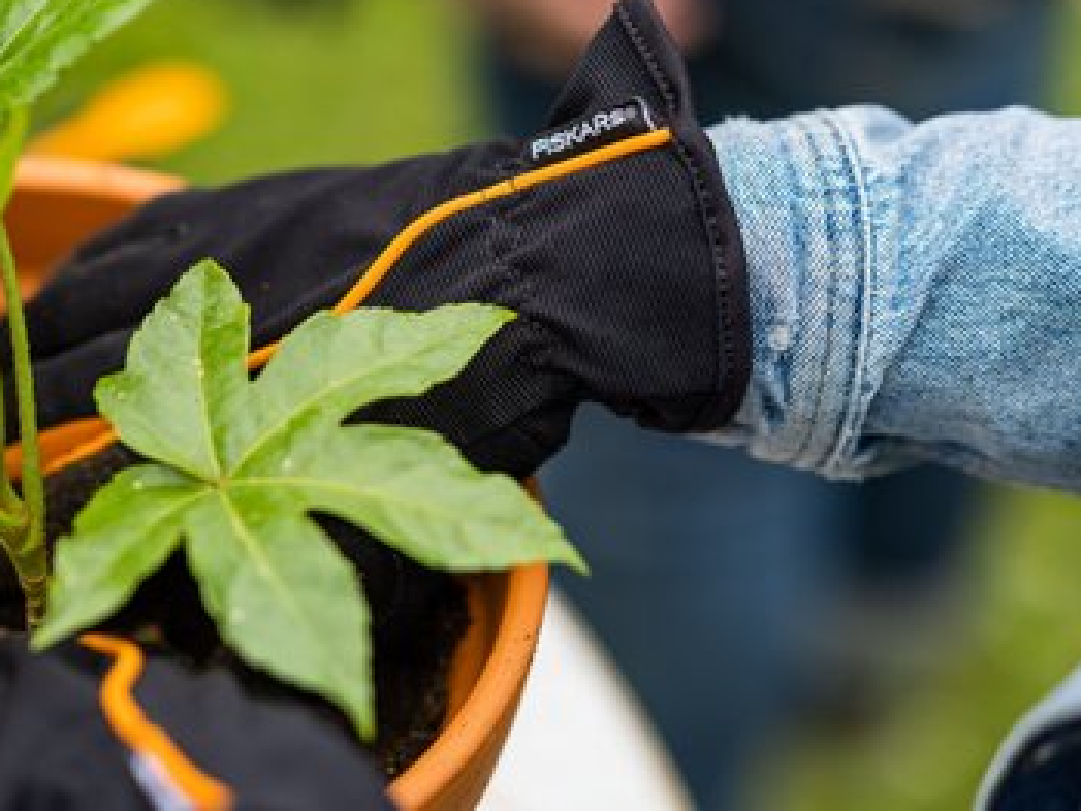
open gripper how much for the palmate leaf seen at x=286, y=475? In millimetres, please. I'd say 118 millimetres.
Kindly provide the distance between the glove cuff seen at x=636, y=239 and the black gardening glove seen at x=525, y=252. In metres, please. About 0.030 metres.
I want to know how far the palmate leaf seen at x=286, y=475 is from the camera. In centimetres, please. I'd say 78.0 centimetres.
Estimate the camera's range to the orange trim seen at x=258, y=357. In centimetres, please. That's 88.5 centimetres.
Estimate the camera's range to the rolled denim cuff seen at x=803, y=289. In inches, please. 34.7 inches or so.
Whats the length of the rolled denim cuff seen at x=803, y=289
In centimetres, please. I make the rolled denim cuff seen at x=803, y=289 about 9.6 centimetres.
